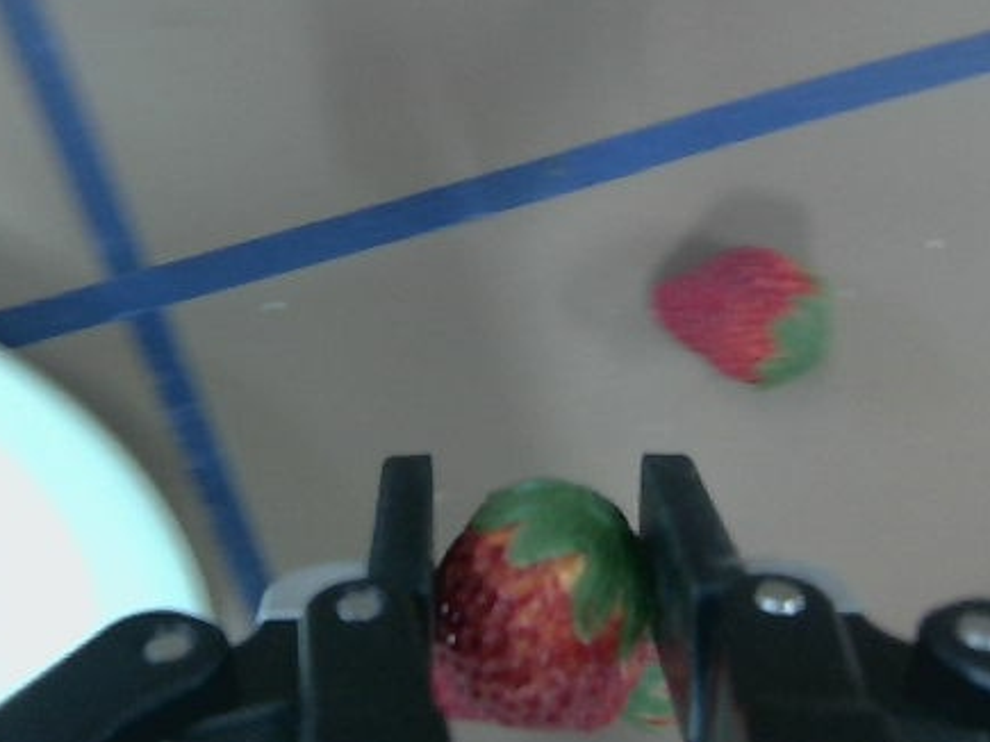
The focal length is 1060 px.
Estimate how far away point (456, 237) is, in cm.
24.6
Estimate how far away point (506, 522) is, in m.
0.141
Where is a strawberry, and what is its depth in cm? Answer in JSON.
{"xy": [535, 611], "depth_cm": 13.3}
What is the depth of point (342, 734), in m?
0.084
